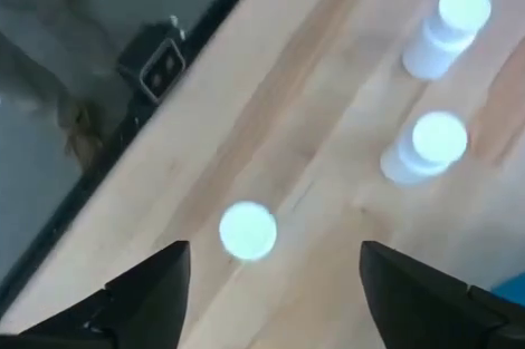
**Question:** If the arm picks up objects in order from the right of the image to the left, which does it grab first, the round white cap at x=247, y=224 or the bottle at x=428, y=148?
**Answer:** The bottle.

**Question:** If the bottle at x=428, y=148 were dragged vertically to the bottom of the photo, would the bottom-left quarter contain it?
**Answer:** No.

